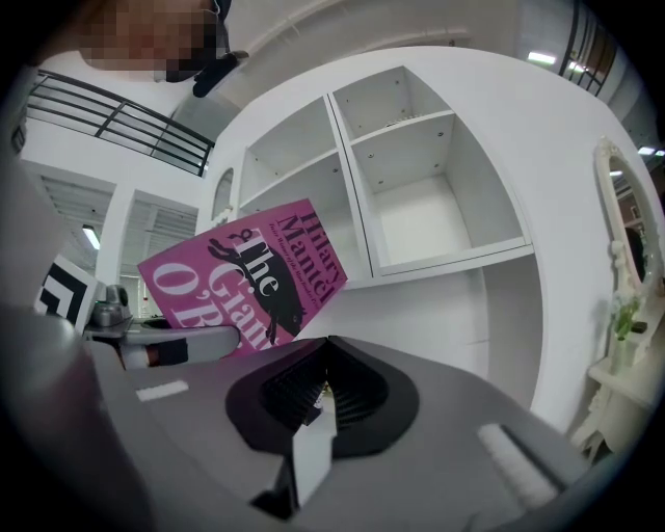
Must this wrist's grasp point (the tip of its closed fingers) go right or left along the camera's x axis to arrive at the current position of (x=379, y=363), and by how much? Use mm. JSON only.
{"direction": "right", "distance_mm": 29}

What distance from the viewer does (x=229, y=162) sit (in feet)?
1.923

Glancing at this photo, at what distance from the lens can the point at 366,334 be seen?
0.479m

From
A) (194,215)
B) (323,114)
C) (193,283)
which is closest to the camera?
(193,283)

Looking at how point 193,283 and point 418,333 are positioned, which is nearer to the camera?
point 193,283

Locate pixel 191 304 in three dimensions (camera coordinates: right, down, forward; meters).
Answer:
(-0.126, 0.040, 0.113)

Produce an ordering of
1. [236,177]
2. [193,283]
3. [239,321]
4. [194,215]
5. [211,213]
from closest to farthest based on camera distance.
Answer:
[193,283]
[239,321]
[236,177]
[211,213]
[194,215]

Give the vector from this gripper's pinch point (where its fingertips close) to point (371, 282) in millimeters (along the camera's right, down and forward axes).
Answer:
(78, -16, 159)

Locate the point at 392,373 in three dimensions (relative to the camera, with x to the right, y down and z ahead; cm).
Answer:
(2.5, 4.6, 5.3)

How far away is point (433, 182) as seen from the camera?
42.6 centimetres

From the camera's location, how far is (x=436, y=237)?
1.359 ft

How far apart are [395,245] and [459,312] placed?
276 millimetres

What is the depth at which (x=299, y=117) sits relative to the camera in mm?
459

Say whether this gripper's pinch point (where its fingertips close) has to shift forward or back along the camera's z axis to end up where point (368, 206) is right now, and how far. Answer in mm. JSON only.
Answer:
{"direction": "forward", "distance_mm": 191}

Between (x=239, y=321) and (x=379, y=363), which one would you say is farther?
(x=239, y=321)

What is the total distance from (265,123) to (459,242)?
147.7cm

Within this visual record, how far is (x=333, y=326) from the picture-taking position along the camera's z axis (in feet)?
1.763

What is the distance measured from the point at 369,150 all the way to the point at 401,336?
1.710 ft

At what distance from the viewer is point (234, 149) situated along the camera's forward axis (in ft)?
3.806

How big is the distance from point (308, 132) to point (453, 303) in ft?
2.598

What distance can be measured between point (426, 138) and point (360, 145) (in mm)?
167

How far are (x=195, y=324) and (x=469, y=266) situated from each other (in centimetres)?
34.6

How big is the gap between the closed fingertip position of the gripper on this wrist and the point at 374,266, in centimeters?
18.5

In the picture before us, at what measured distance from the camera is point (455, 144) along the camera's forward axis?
0.269 metres

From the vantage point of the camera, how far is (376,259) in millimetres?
265

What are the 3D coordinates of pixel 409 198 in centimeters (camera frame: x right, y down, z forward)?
(25.8, -20.2, 46.0)

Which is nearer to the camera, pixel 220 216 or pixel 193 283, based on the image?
pixel 193 283
